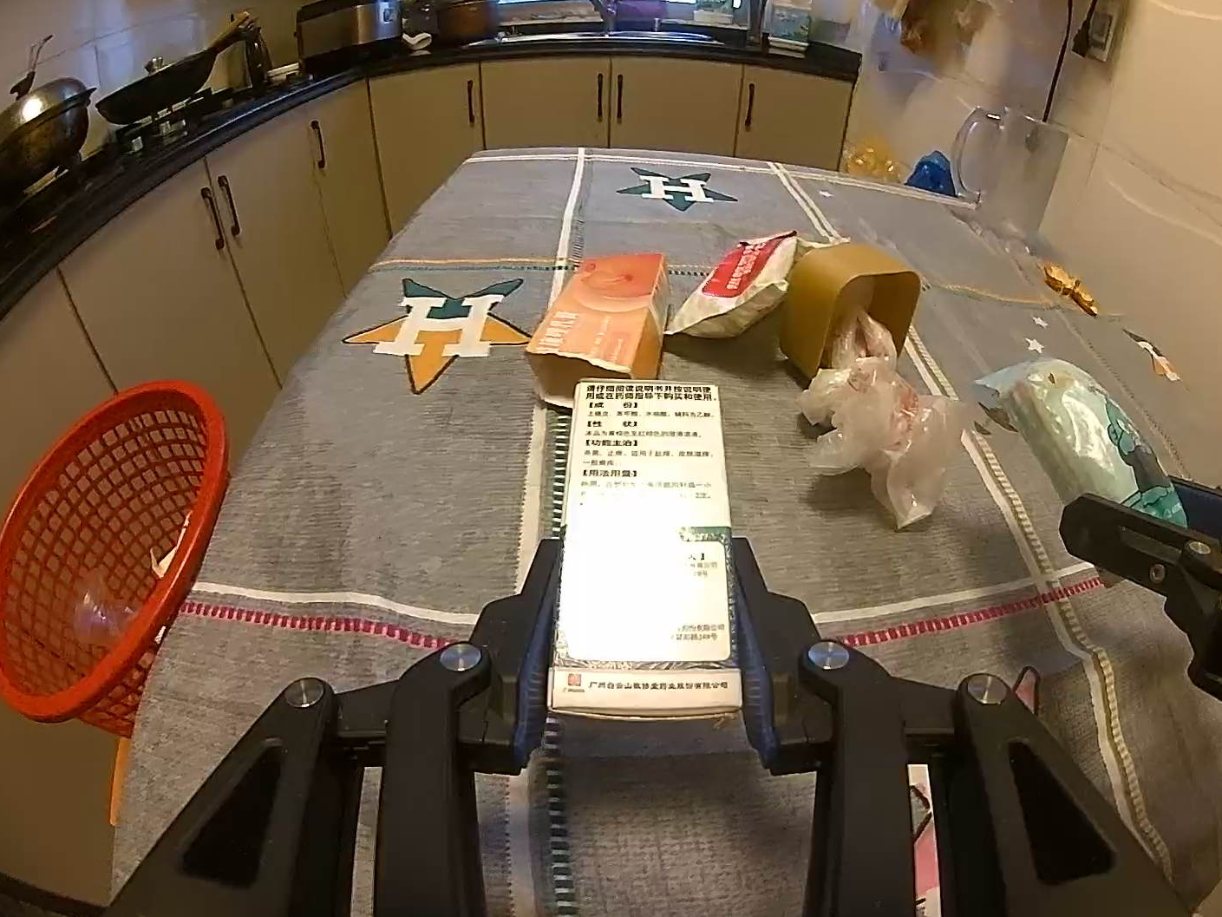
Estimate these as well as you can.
Query: What's the minimum gripper opening that fits around the white box @ 646,607 in centimeters?
Result: About 3.2 centimeters
Query: Estimate how far from the lens the cup @ 1017,165 is. Answer in centimeters.
Result: About 41.1 centimeters
Query: Which is further off, the orange box @ 603,330 or the white box @ 646,607?
Result: The orange box
